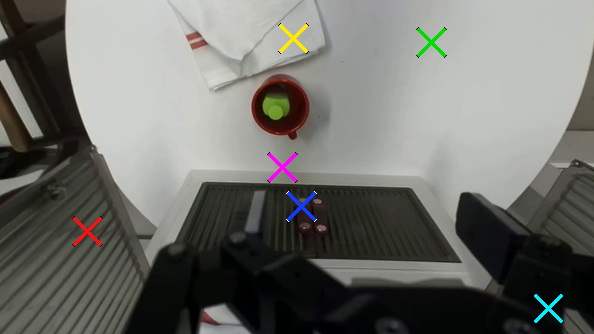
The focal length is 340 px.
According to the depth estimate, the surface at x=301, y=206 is 23 inches from the camera.
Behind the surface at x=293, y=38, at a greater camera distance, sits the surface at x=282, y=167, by 4 inches.
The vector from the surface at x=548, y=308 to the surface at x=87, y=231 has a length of 14 inches.
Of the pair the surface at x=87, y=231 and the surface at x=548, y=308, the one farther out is the surface at x=87, y=231.
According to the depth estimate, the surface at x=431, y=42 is 22 inches from the camera.
